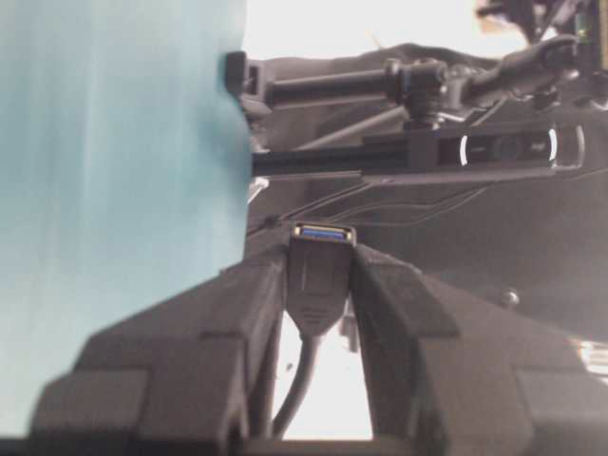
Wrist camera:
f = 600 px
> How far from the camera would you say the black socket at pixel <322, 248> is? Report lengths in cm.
15.6 cm
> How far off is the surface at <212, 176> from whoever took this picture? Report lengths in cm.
49.2 cm
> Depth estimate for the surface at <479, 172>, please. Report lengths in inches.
17.4 in
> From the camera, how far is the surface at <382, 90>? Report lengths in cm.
52.0 cm
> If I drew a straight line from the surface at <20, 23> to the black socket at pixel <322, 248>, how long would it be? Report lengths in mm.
245 mm
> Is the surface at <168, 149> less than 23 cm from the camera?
no
